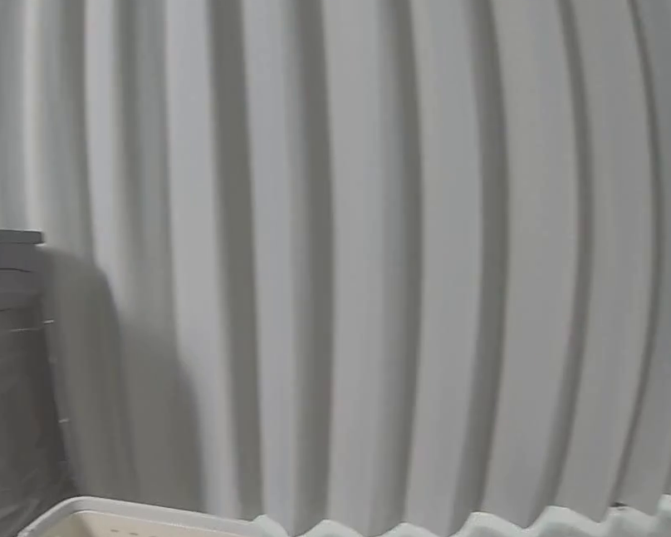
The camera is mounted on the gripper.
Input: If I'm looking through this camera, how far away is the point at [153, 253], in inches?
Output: Approx. 39.2 inches.
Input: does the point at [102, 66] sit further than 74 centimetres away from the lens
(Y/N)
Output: Y.
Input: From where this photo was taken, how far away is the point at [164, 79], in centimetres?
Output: Approx. 101.0 centimetres.
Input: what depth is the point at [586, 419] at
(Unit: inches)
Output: Approx. 40.9 inches.
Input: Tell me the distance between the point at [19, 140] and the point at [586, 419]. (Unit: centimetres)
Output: Approx. 168.9 centimetres.
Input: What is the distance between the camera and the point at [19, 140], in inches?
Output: Approx. 38.5 inches.
